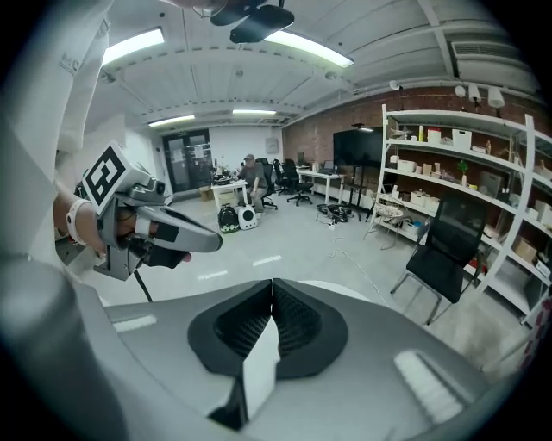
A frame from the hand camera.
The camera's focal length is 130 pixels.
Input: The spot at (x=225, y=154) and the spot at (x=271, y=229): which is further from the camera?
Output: The spot at (x=225, y=154), I'd say.
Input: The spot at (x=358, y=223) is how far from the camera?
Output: I'd estimate 195 centimetres.
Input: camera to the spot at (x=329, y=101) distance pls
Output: The spot at (x=329, y=101) sits about 228 centimetres away.
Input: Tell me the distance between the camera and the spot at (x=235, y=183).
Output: 192 centimetres.
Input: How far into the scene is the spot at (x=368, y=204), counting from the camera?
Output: Maybe 223 centimetres.
